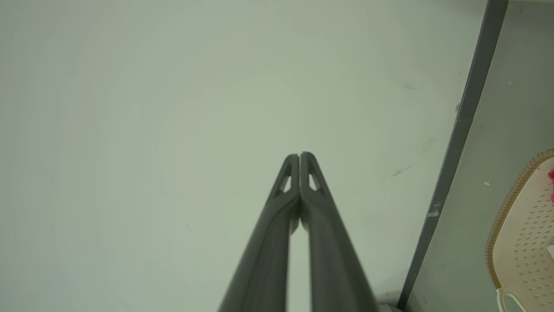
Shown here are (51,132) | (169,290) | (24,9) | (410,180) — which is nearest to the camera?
(24,9)

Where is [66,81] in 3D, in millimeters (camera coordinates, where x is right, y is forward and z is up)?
(-423, 487, 150)

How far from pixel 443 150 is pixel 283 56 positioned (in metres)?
0.524

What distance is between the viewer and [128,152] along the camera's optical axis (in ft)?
1.971

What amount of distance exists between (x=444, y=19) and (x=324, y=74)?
0.858ft

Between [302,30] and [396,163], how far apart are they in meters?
0.453

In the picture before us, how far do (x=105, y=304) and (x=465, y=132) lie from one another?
1.457 m

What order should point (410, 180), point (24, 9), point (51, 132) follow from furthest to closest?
point (410, 180), point (51, 132), point (24, 9)

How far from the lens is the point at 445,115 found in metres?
0.591

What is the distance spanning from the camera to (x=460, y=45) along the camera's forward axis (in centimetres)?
49.0

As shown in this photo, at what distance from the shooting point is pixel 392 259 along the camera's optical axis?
3.234ft

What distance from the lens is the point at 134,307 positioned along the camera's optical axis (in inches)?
41.39

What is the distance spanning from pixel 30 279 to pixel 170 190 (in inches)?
27.05

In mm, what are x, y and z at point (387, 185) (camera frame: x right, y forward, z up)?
(344, 731, -89)

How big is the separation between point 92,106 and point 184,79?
0.688 ft

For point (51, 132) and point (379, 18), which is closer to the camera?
point (379, 18)

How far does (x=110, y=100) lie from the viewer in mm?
522

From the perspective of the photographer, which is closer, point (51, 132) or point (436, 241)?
point (51, 132)

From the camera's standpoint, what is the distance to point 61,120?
534mm

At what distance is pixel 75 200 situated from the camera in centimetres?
67.3

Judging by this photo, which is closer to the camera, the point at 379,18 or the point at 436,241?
the point at 379,18

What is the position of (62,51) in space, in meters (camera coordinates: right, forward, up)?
(-0.407, 0.454, 0.198)

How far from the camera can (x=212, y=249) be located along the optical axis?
0.853 m
